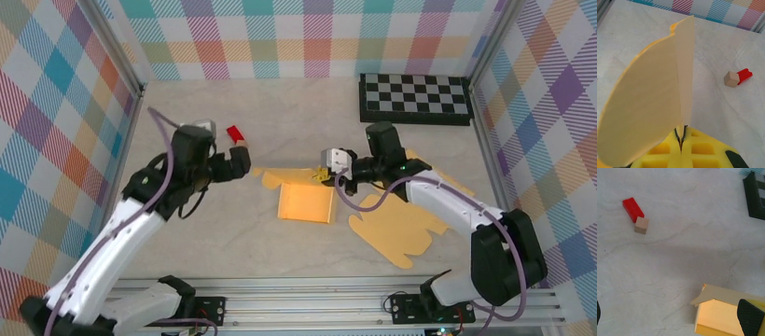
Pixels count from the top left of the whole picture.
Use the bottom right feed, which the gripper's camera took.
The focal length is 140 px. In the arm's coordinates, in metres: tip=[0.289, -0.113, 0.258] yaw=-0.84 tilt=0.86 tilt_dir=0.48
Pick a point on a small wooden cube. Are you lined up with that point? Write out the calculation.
Small wooden cube: pixel (641, 225)
Where the gripper would land if lowered vertically: (637, 308)
Offset right in the image ~ -0.006 m, ignoring height (the point only appears right of the landing spot because of the viewpoint)
Offset up in the image ~ 0.193 m
Image right, in the arm's axes = (cos(yaw), sin(yaw)) = (cos(-0.84), sin(-0.84)) = (0.667, -0.745)
Image up, in the arm's axes = (-sin(yaw), cos(yaw)) = (0.745, 0.667)
Move = offset right * image right + offset up * image up = -0.006 * (0.667, -0.745) + 0.193 * (0.745, 0.667) = (0.140, 0.133) m
Target = tip + move = (0.289, -0.113) + (0.140, 0.133) = (0.429, 0.020) m
Distance to move = sqrt(0.140**2 + 0.133**2) = 0.193 m
Lined up (within 0.02 m)? 0.193 >= 0.02, so no
